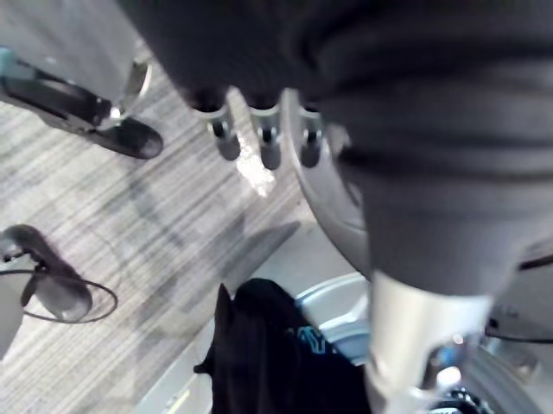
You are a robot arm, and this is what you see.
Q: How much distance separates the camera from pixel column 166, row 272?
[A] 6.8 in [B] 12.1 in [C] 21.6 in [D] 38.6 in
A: C
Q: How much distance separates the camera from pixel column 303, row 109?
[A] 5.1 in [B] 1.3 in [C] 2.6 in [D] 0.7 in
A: A
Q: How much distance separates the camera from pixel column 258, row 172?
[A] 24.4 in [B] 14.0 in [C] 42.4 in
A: A
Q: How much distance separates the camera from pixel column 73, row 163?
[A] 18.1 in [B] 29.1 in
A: A
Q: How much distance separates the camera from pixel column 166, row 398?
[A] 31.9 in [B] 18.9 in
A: B
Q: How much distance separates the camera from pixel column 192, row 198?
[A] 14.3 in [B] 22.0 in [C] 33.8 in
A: B
